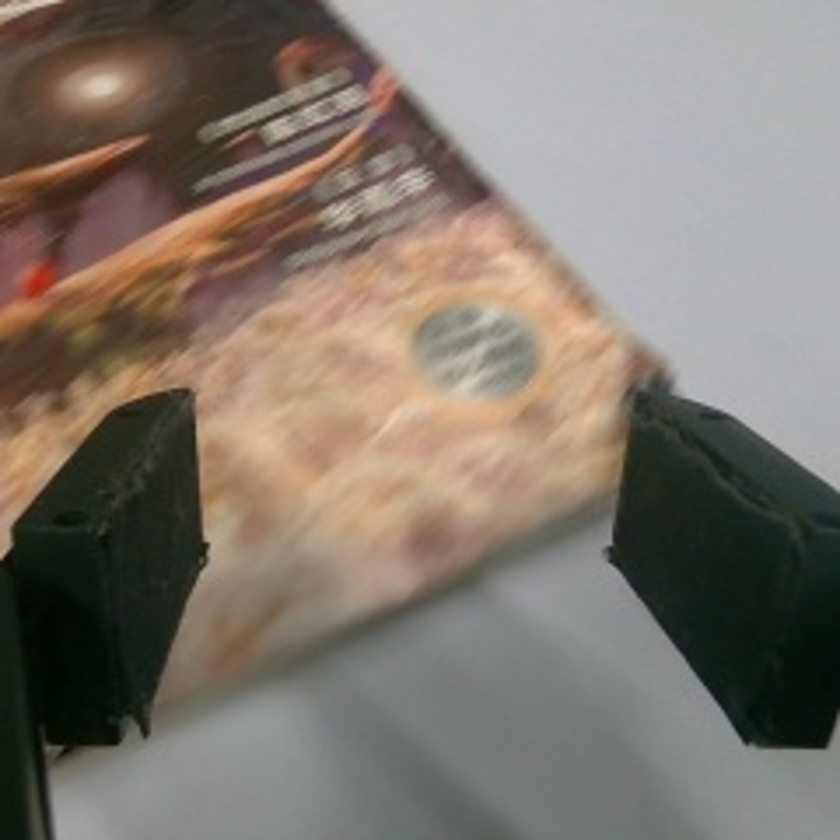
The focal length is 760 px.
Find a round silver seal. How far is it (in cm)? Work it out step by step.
Pixel: (477, 341)
Edge pixels: (418, 351), (540, 351)
Apparent span = 540 − 418 = 122 px
True span ≈ 2.4 cm
Depth = focal length × true span ÷ apparent span = 760 × 2.4 ÷ 122 = 15.0 cm
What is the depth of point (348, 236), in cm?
16.2
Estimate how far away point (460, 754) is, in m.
0.112
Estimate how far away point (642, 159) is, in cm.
18.6
